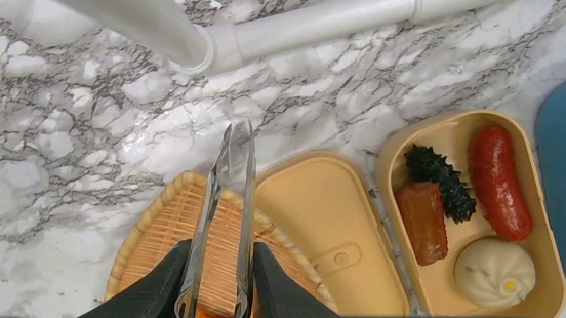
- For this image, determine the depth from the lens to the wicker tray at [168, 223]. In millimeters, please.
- 328 mm
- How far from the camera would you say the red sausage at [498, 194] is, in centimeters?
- 30 cm
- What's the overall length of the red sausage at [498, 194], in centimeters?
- 9 cm
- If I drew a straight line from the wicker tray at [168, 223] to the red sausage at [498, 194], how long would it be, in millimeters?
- 257 mm
